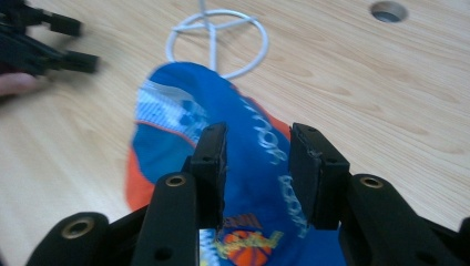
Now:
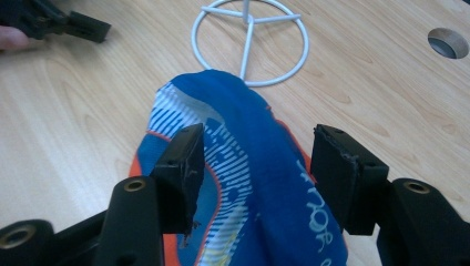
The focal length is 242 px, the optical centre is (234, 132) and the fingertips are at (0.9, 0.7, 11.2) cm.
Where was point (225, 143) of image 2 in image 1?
[201, 121]
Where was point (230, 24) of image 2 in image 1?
[198, 37]
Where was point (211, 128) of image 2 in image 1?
[186, 108]
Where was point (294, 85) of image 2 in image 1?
[260, 72]
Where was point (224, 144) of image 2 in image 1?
[200, 121]
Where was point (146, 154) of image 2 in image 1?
[139, 142]
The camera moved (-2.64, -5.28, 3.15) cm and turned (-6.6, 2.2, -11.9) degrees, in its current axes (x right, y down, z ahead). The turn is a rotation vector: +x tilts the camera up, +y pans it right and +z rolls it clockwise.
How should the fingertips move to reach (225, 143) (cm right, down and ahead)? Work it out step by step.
Same point in image 1: (201, 121)
Lens distortion: small
With the camera's turn undone = (201, 121) rotated by (6.6, -2.2, 11.9) degrees = (197, 85)
Parallax in y = 85 - 143 = -58 px
Pixels from centre = 85 - 132 = -47 px
Depth = (focal length · move down - pixels from centre · move ahead) / parallax = (242 · (-5.28) - (-47) · 3.15) / (-58) = (-1277.76 - (-148.05)) / (-58) = -1129.71 / (-58) = 19.5 cm
Right of the camera = (x - centre x) · depth / focal length = (225 - 234) · 19.5 / 242 = -0.7 cm
Down from the camera = (y - centre y) · depth / focal length = (143 - 132) · 19.5 / 242 = 0.9 cm
Offset = (right, down, depth) - fingertips = (-0.7, 0.9, 19.5) - (0.9, 0.7, 11.2) = (-1.6, 0.2, 8.3) cm
Is that point where the fingertips would close? no
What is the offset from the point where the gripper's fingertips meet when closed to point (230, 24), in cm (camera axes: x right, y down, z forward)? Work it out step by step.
Same point in image 1: (198, 37)
Lens distortion: small
With the camera's turn undone = (198, 37) rotated by (6.6, -2.2, 11.9) degrees = (211, -4)
Parallax in y = -4 - 24 = -28 px
Pixels from centre = -4 - 132 = -136 px
Depth = (focal length · move down - pixels from centre · move ahead) / parallax = (242 · (-5.28) - (-136) · 3.15) / (-28) = (-1277.76 - (-428.4)) / (-28) = -849.36 / (-28) = 30.3 cm
Right of the camera = (x - centre x) · depth / focal length = (230 - 234) · 30.3 / 242 = -0.5 cm
Down from the camera = (y - centre y) · depth / focal length = (24 - 132) · 30.3 / 242 = -13.5 cm
Offset = (right, down, depth) - fingertips = (-0.5, -13.5, 30.3) - (0.9, 0.7, 11.2) = (-1.4, -14.2, 19.1) cm
Is that point where the fingertips would close? no
